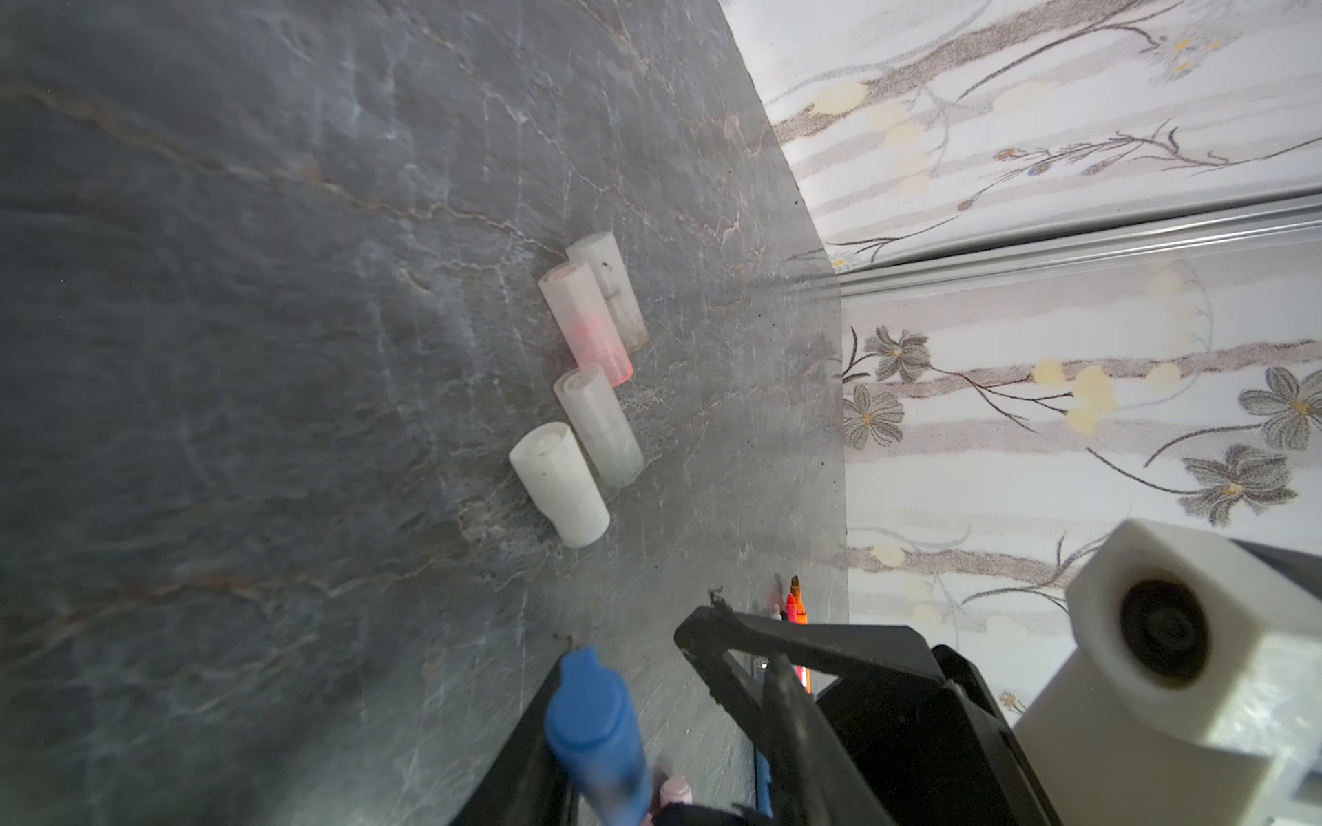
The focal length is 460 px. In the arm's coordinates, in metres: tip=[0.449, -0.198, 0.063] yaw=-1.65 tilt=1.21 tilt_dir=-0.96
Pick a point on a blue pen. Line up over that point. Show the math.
Blue pen: at (593, 717)
Where the gripper would land: (505, 639)
Error right in the image ≈ -0.028 m (as if seen from straight overhead; perspective puts the point's pixel right of the landing spot)
Error up in the image ≈ 0.002 m
Image right, in the arm's axes = (cos(yaw), sin(yaw)) = (cos(-1.65), sin(-1.65)) = (-0.079, -0.997)
Image up, in the arm's axes = (-sin(yaw), cos(yaw)) = (0.997, -0.079)
Move = error right × image right + error up × image up = -0.028 × (-0.079, -0.997) + 0.002 × (0.997, -0.079) = (0.004, 0.028) m
New position = tip + move = (0.449, -0.198) + (0.004, 0.028) = (0.453, -0.170) m
Length of the move = √(0.004² + 0.028²) = 0.028 m
Lined up before the move (within 0.02 m)? 0.028 ≥ 0.02, so no
